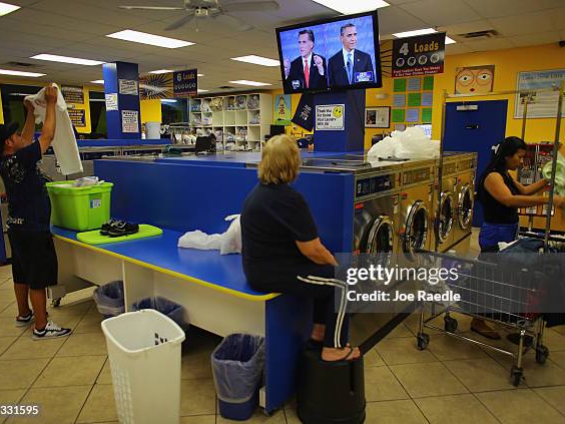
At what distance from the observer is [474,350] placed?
3.11 meters

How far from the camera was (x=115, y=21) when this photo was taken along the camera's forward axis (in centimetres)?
579

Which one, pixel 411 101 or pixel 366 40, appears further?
pixel 411 101

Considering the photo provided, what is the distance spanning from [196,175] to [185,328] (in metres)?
1.12

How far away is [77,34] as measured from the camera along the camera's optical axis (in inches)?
257

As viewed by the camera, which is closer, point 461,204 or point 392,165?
point 392,165

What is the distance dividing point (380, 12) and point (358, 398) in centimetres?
483

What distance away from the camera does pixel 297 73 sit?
4642 mm

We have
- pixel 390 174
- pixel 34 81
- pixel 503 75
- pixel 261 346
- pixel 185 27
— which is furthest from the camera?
pixel 34 81

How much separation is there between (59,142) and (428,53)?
488 centimetres

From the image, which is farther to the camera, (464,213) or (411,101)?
(411,101)

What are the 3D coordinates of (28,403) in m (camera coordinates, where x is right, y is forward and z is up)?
(-1.47, 2.46, -1.11)

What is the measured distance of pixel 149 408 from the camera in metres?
2.03

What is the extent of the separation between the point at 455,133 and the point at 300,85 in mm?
3743

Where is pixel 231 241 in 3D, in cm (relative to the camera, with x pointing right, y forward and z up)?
(-34, 283, -19)

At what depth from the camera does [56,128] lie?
3.43 meters

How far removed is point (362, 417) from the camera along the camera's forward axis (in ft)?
7.33

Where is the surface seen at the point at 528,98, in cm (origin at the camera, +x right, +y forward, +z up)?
(205, 357, 94)

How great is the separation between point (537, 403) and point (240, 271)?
1.88m

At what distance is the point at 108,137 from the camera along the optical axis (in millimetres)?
8647

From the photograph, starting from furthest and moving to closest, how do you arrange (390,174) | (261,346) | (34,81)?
(34,81)
(390,174)
(261,346)

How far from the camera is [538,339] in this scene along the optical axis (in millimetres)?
2909

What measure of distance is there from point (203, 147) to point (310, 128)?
129 centimetres
